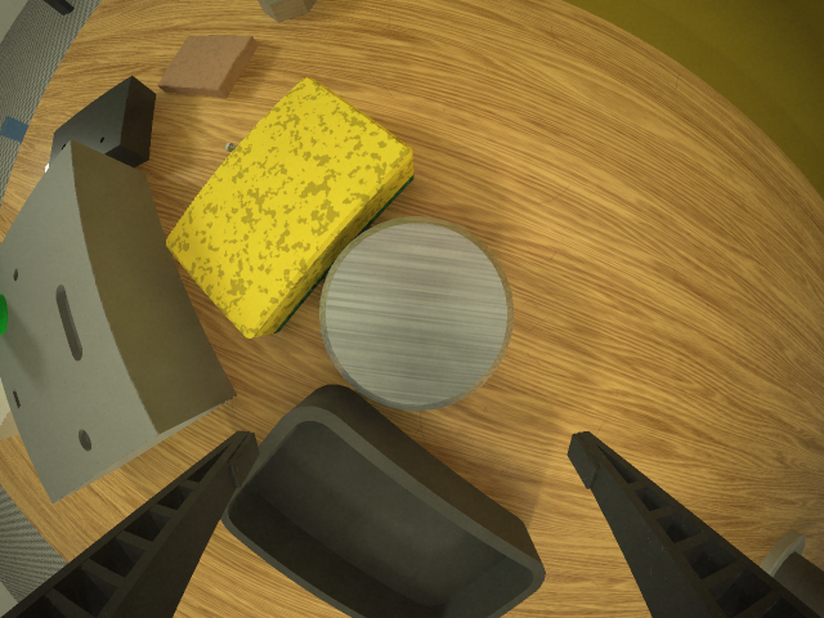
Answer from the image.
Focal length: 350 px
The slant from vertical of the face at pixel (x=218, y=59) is 90°.
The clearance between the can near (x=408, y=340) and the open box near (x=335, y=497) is 1.1 centimeters.
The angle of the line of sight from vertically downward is 2°.
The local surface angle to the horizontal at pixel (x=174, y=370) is 90°.
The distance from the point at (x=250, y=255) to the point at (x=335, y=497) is 13.8 centimeters.
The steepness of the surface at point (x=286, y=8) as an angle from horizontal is 90°.
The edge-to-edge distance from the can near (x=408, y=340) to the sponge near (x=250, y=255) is 0.6 centimeters.
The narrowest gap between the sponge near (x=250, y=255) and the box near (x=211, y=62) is 6.3 centimeters.
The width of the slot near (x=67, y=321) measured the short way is 1.1 centimeters.
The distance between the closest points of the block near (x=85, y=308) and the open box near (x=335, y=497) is 3.2 centimeters.
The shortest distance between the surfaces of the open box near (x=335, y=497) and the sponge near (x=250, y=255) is 3.7 centimeters.
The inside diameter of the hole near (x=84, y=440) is 1.2 centimeters.
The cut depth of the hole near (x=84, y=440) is 0.5 centimeters.
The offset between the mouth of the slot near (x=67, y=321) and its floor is 0.6 centimeters.
